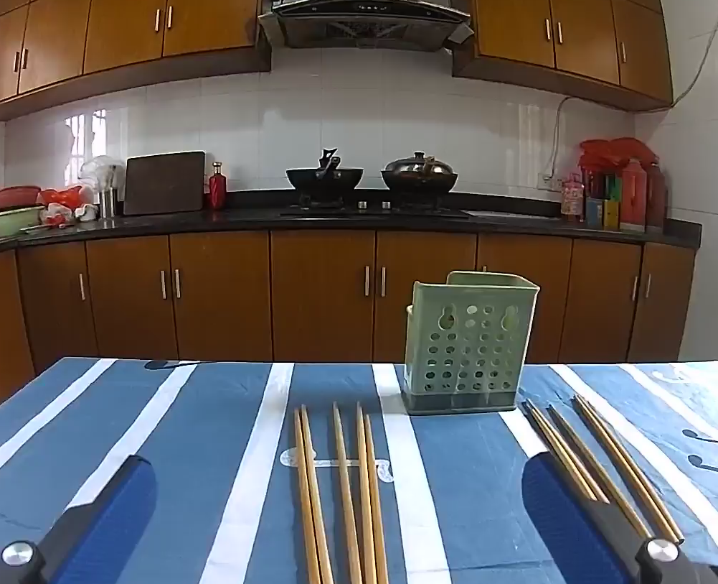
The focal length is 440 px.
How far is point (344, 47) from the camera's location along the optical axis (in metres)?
1.984

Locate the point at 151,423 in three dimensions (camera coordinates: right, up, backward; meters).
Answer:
(-0.222, -0.137, -0.419)

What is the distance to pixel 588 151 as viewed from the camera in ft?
6.738

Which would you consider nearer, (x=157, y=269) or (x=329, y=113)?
(x=157, y=269)

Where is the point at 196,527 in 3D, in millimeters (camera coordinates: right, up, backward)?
(-121, -172, -277)

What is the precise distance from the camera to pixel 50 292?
1.564m

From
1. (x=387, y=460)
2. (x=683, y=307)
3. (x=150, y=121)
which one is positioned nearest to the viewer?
(x=387, y=460)

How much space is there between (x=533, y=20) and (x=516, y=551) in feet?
6.938

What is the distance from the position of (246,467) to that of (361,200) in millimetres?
1667

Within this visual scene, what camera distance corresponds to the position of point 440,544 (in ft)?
0.896

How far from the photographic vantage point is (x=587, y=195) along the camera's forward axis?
6.800ft

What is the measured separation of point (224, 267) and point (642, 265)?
1.775m

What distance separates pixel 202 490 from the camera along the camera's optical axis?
320 millimetres

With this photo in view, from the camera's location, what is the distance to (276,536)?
0.277m

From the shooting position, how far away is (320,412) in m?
0.467

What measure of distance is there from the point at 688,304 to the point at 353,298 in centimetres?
166.3

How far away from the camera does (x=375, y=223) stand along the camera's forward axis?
1.601 meters

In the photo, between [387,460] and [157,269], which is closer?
[387,460]

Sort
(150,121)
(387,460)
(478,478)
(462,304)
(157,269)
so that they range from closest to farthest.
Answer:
1. (478,478)
2. (387,460)
3. (462,304)
4. (157,269)
5. (150,121)

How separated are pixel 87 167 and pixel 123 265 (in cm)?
83.7

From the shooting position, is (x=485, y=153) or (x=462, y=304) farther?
(x=485, y=153)

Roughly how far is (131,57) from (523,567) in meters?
2.135

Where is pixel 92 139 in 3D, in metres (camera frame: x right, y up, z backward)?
(-1.435, 0.872, -1.993)
